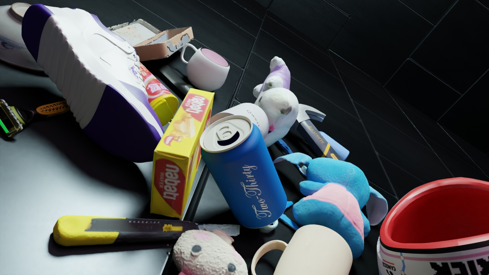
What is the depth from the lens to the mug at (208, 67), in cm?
77.4
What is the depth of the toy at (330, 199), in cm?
61.5
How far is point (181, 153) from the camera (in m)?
0.462
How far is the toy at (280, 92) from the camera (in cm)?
74.0
